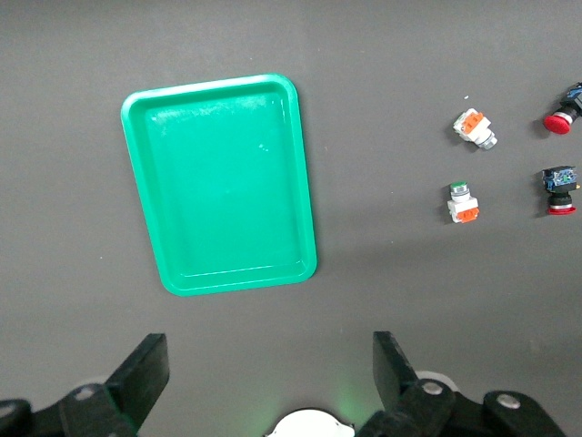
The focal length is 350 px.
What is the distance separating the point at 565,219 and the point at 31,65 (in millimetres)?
897

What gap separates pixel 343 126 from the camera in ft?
1.824

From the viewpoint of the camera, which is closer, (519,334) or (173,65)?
(173,65)

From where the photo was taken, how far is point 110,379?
0.118 m

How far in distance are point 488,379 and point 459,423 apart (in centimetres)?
72.3

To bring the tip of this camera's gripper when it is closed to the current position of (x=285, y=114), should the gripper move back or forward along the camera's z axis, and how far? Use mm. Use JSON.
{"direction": "forward", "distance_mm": 375}

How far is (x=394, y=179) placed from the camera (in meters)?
0.580

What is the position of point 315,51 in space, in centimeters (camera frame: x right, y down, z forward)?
(3.2, -25.6, 52.7)

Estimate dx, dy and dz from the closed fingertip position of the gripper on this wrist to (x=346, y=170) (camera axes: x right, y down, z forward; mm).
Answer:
(95, -146, 411)

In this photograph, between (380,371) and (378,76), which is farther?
(378,76)

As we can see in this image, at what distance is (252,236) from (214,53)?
29.1 centimetres

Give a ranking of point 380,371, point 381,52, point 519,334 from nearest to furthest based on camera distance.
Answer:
point 380,371
point 381,52
point 519,334

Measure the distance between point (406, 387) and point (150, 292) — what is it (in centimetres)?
59.9

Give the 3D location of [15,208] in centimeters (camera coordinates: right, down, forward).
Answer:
(-46.6, -2.3, 58.6)

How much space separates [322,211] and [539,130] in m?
0.372

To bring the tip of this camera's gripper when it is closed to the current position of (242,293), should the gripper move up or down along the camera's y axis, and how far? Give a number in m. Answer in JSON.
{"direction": "down", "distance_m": 0.065}

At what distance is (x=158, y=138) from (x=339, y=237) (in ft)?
1.102

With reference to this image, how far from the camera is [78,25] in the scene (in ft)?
1.685

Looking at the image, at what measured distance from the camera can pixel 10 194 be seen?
0.579m

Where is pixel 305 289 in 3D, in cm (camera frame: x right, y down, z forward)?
(2.0, 11.9, 63.1)

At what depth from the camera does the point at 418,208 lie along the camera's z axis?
0.594 meters

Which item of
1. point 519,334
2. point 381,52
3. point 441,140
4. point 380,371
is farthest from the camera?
point 519,334

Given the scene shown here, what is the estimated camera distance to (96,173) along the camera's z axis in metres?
0.572

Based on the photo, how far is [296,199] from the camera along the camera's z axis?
1.879 ft

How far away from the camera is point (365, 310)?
0.644 m

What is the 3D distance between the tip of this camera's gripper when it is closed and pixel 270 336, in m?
0.515
